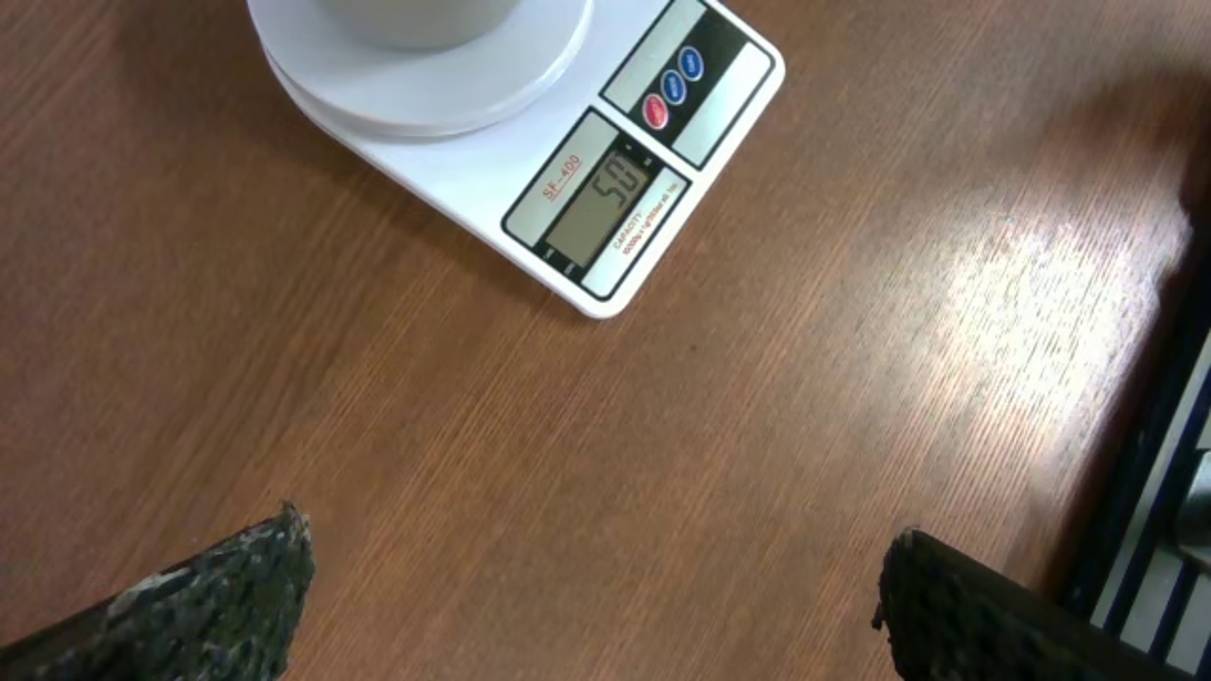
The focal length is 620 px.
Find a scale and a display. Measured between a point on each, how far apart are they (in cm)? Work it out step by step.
Scale: at (561, 129), depth: about 26.3 cm
Display: at (619, 180), depth: about 26.5 cm
Offset across the image: about 3.3 cm
Depth offset = 26.5 - 26.3 = 0.2 cm
Total distance = sqrt(offset across the image^2 + depth offset^2) = sqrt(3.3^2 + 0.2^2) = 3.3 cm
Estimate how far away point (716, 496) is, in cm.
26.5
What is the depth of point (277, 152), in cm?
27.8
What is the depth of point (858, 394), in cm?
27.6
